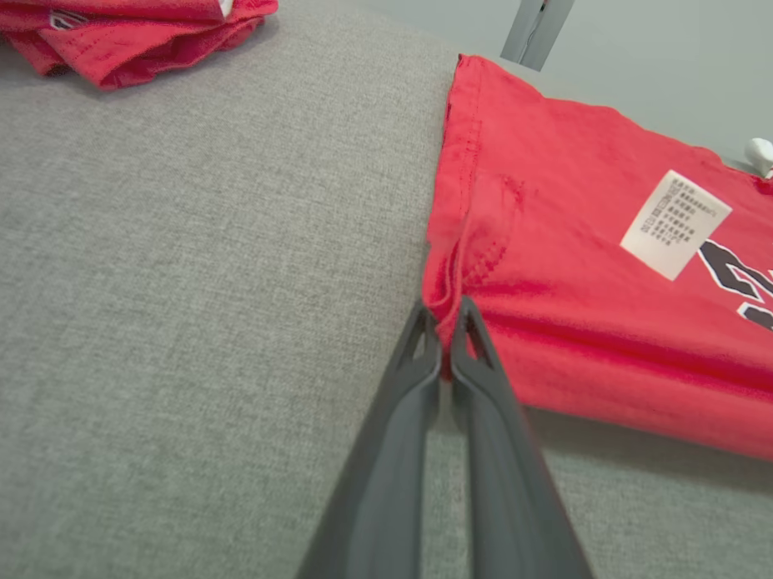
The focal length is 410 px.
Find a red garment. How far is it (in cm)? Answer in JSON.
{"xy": [637, 351], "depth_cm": 12.9}
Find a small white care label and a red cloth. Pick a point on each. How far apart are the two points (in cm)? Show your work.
Small white care label: pixel (682, 215), depth ≈ 14.6 cm
Red cloth: pixel (122, 40), depth ≈ 16.3 cm
Offset across the image ≈ 23.3 cm
Depth offset = 16.3 - 14.6 = 1.7 cm
Distance = sqrt(offset across the image^2 + depth offset^2) = sqrt(23.3^2 + 1.7^2) = 23.4 cm
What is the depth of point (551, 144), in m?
0.232
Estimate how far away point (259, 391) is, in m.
0.117
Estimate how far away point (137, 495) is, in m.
0.097
